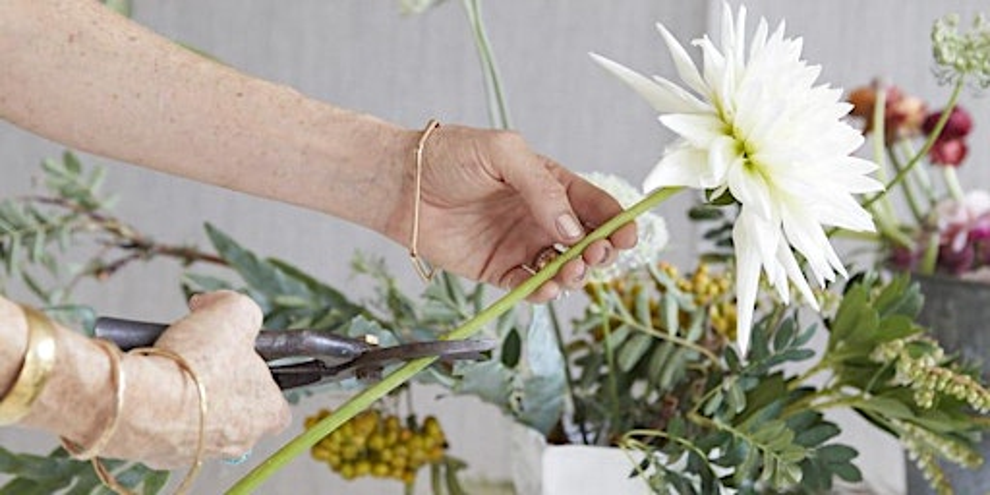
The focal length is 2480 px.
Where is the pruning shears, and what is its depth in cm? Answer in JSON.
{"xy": [308, 352], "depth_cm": 101.1}
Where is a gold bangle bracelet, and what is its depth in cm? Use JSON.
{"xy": [416, 203], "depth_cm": 113.5}
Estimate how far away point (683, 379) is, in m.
1.411
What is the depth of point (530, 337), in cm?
138.1
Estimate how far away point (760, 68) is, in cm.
97.7
